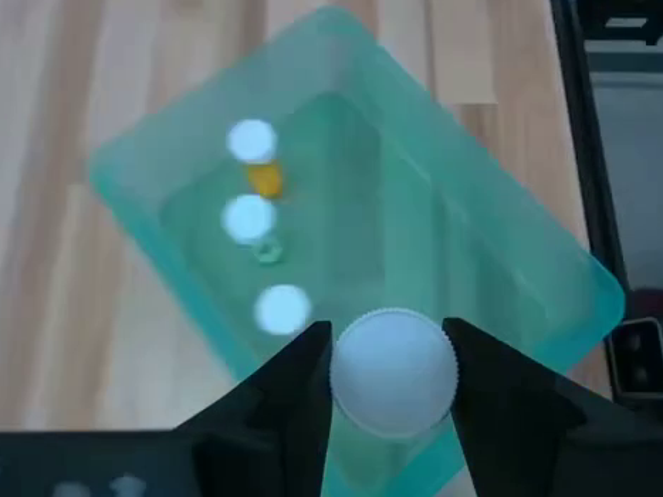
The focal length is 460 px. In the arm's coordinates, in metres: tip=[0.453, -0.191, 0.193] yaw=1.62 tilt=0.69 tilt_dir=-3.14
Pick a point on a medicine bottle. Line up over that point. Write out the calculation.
Medicine bottle: pixel (395, 372)
Spot straight below the gripper: (386, 340)
Error right in the picture ~ 0.001 m
Error up in the picture ~ -0.009 m
Picture right, in the arm's axes = (cos(yaw), sin(yaw)) = (cos(1.62), sin(1.62)) = (-0.049, 0.999)
Picture up, in the arm's axes = (-sin(yaw), cos(yaw)) = (-0.999, -0.049)
Move = error right * picture right + error up * picture up = 0.001 * (-0.049, 0.999) + (-0.009) * (-0.999, -0.049) = (0.009, 0.001) m
Target = tip + move = (0.453, -0.191) + (0.009, 0.001) = (0.462, -0.190) m
Length of the move = sqrt(0.009**2 + 0.001**2) = 0.009 m
Lined up before the move (within 0.02 m)? 0.009 < 0.02, so yes
